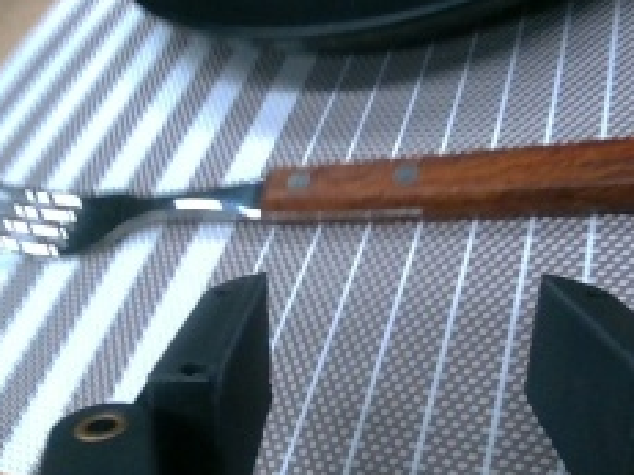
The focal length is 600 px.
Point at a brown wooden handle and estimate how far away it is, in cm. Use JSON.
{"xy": [616, 177], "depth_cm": 12.4}
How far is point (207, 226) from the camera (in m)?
0.164
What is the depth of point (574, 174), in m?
0.127
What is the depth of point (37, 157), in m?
0.207
